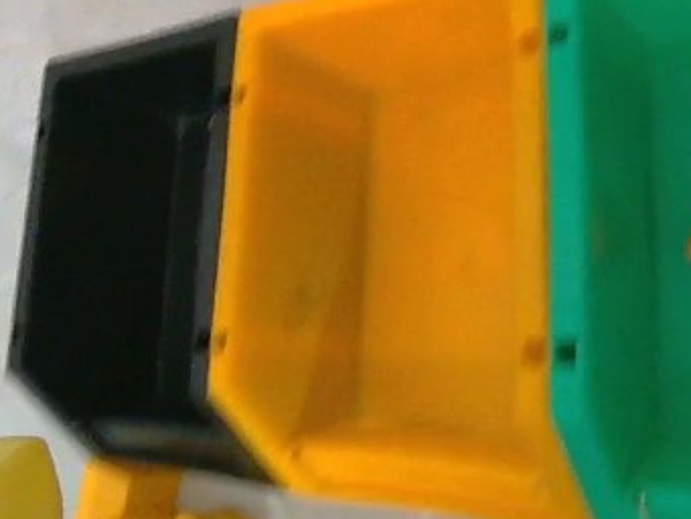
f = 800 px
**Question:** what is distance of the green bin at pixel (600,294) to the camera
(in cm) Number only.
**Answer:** 21.7

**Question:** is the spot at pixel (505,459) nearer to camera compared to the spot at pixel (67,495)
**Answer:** Yes.

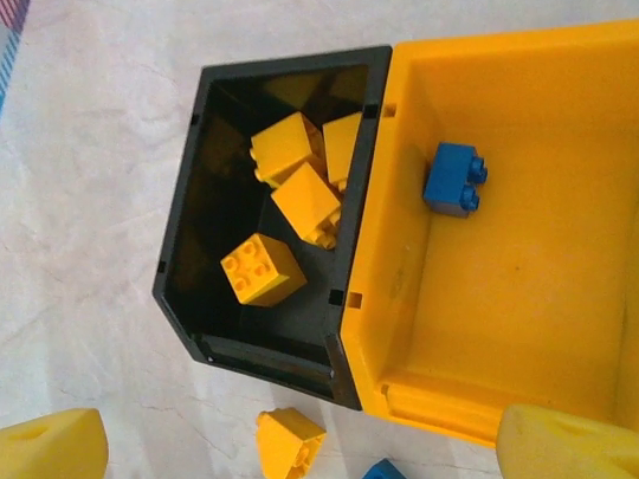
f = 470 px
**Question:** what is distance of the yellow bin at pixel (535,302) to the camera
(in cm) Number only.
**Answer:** 24.4

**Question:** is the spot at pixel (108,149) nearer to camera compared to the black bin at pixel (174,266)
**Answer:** No.

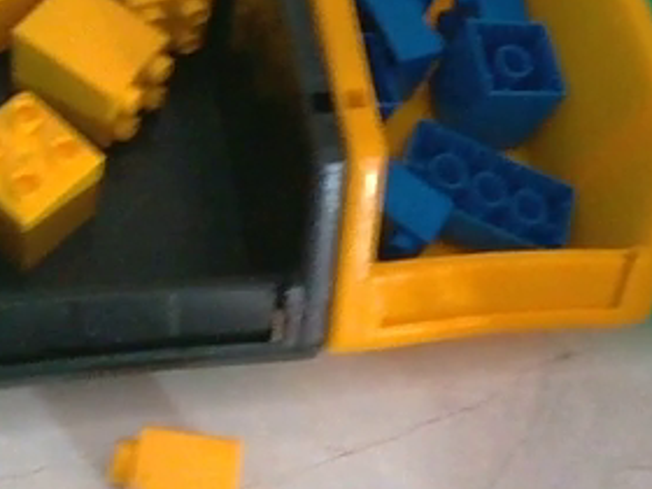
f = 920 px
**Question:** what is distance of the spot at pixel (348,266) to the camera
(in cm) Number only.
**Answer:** 26.4

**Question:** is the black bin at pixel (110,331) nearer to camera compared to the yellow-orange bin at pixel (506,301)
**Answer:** Yes.

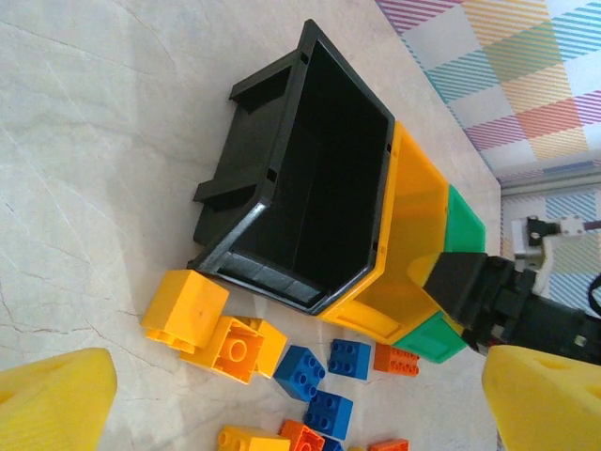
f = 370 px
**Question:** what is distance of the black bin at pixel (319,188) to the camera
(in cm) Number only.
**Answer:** 34.0

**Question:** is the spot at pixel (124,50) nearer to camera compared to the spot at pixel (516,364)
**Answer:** No.

